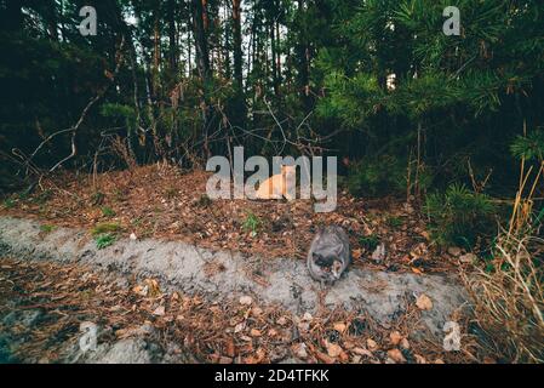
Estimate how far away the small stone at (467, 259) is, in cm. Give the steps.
Endpoints: (459, 257), (476, 259)
Actual span ≈ 14.7 cm
Span in pixels = √((476 - 459)² + (259 - 257)²) = 17 px
Focal length ≈ 270 px
Depth = focal length × actual span / span in pixels = 270 × 14.7 / 17 = 233.5 cm
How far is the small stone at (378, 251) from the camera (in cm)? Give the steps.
Endpoints: (380, 243), (380, 263)
Actual span ≈ 18.2 cm
Span in pixels = 263 - 243 = 20 px
Depth = focal length × actual span / span in pixels = 270 × 18.2 / 20 = 245.7 cm
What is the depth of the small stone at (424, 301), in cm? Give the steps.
Endpoints: (415, 303), (432, 303)
Actual span ≈ 12.7 cm
Span in pixels = 432 - 415 = 17 px
Depth = focal length × actual span / span in pixels = 270 × 12.7 / 17 = 201.7 cm
